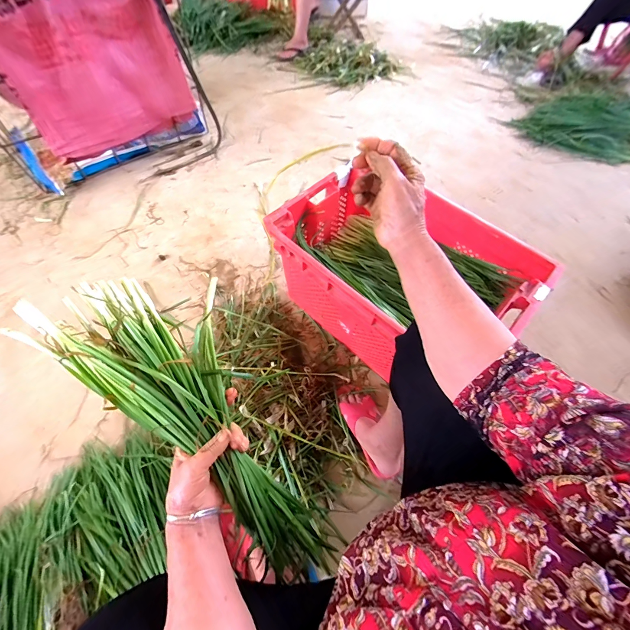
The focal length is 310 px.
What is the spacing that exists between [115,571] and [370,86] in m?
2.419

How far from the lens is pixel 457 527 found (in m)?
0.275

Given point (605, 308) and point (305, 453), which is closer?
point (305, 453)

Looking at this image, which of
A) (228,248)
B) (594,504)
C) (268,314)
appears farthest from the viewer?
(228,248)

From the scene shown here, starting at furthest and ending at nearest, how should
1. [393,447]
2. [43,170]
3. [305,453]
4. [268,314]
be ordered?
1. [43,170]
2. [268,314]
3. [305,453]
4. [393,447]

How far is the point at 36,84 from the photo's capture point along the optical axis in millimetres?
1024

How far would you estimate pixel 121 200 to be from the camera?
4.082ft

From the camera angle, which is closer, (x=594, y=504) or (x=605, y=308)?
(x=594, y=504)

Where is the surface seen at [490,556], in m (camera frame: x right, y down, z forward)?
(0.135, 0.185, 0.235)

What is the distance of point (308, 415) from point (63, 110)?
4.537 ft

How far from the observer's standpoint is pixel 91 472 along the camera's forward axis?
0.747 m

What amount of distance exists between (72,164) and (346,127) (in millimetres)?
1271

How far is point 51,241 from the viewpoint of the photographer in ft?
3.747

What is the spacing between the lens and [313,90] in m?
1.754

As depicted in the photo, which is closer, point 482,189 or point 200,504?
point 200,504

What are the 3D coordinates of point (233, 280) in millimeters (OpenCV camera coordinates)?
(-286, -121, 1071)

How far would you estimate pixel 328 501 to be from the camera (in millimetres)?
746

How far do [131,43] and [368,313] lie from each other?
1.327 metres

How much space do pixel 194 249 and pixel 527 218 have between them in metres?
1.299

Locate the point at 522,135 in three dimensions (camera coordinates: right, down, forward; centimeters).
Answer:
(109.3, -94.2, 160.6)

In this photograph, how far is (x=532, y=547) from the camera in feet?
0.729

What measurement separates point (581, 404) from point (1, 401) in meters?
1.253

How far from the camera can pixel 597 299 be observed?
1072 mm
